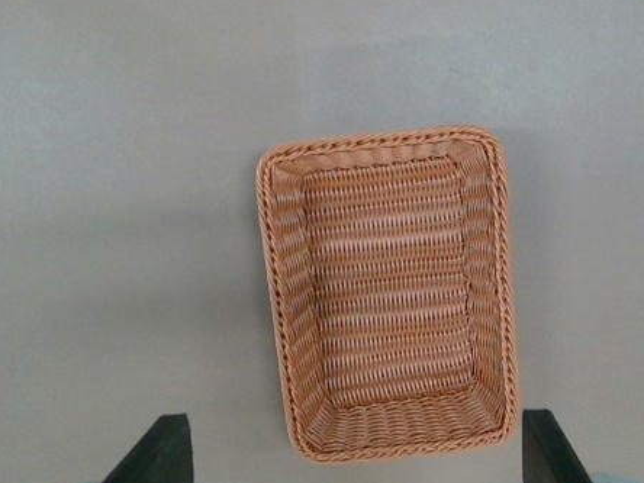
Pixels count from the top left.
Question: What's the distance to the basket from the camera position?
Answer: The basket has a depth from the camera of 618 mm.

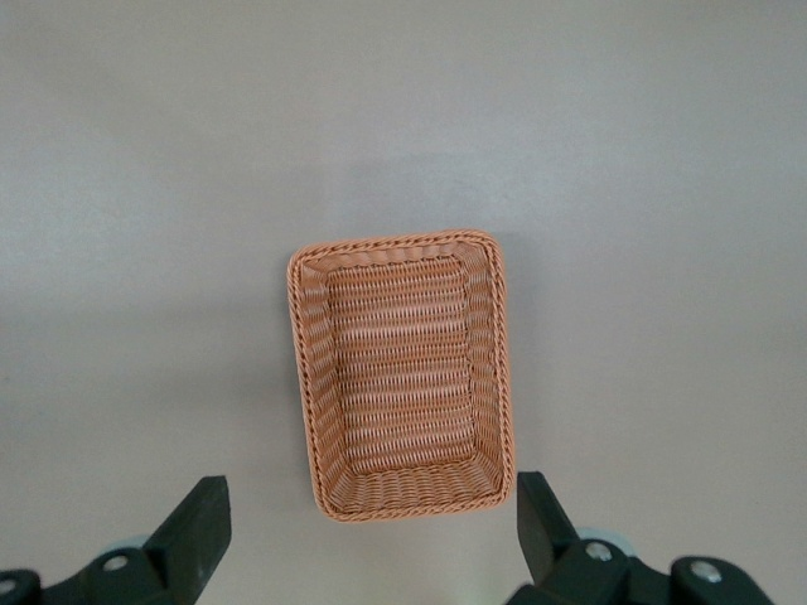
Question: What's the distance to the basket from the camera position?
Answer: The basket has a depth from the camera of 622 mm.

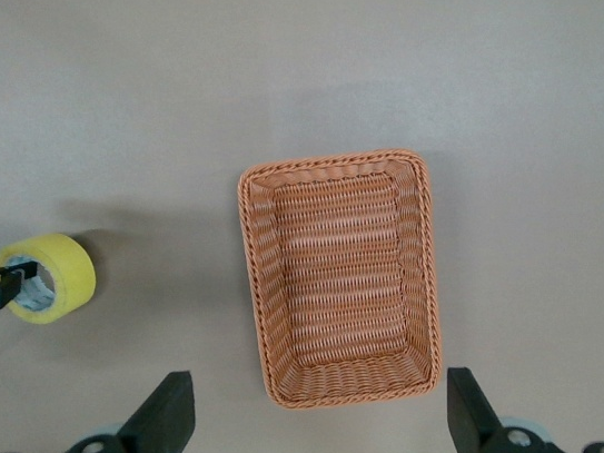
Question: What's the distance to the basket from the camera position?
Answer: The basket has a depth from the camera of 621 mm.

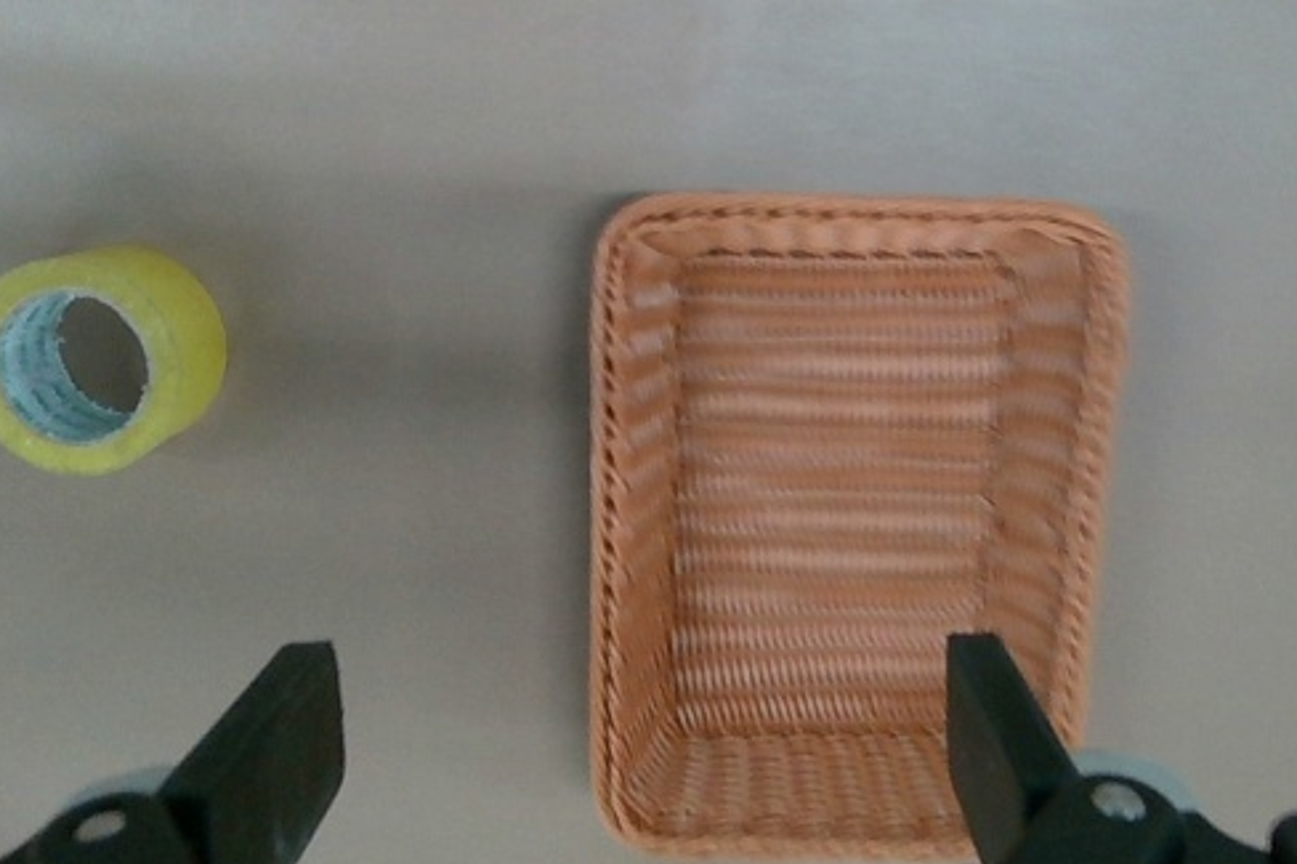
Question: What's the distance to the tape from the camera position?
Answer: The tape has a depth from the camera of 524 mm.

